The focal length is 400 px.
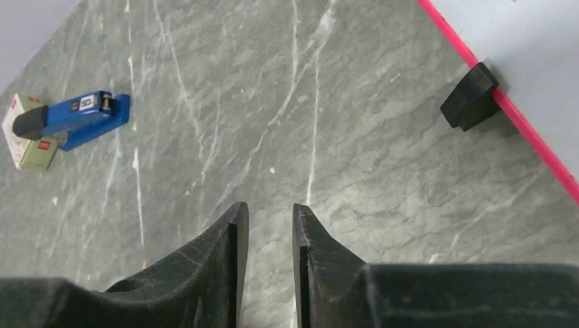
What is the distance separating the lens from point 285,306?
0.842 feet

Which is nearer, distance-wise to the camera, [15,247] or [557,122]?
[557,122]

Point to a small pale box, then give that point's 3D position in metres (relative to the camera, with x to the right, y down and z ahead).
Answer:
(36, 157), at (-0.324, -0.009, 0.500)

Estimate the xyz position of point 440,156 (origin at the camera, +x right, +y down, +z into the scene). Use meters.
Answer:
(0.080, -0.004, 0.213)

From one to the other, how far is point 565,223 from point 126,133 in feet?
1.254

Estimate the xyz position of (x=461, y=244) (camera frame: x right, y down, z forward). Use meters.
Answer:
(0.086, 0.040, 0.199)

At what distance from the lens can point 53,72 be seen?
568 millimetres

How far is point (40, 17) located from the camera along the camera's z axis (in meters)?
0.567

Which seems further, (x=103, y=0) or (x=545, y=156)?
(x=103, y=0)

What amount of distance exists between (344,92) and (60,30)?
0.515m

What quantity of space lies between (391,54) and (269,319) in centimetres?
18.6

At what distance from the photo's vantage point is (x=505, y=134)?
196 millimetres

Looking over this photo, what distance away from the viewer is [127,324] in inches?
1.77

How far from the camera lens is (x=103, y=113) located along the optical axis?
1.310ft

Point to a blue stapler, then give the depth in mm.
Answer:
[72,116], 407 mm

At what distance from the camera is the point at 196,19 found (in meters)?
0.372

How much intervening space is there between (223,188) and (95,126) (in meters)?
0.219

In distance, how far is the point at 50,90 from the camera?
22.18 inches

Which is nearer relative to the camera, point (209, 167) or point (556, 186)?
point (556, 186)
